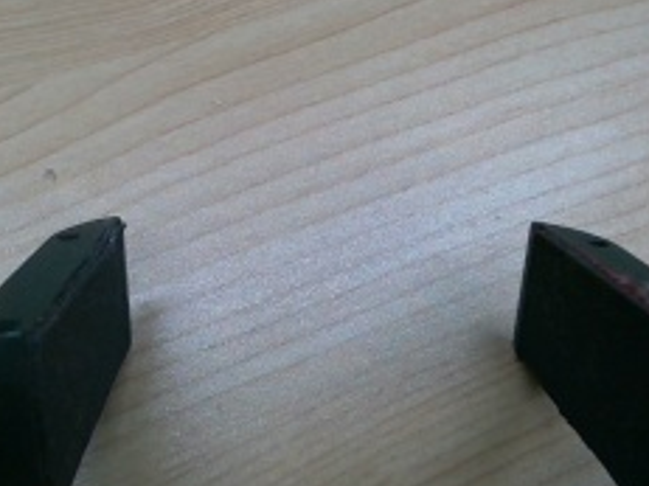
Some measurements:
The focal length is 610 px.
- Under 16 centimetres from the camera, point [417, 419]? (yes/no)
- Yes
